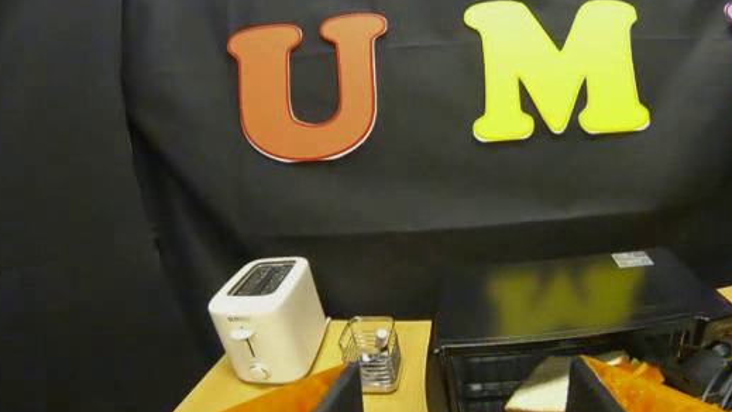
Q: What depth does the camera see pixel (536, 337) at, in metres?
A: Around 0.360 m
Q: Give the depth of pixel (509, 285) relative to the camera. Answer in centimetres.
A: Around 47.6 cm
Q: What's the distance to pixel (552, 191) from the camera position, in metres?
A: Around 0.713 m
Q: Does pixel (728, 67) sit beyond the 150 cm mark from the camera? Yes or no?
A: No
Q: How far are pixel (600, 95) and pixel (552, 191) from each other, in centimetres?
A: Around 21.1 cm
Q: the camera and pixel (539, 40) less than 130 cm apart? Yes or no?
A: Yes
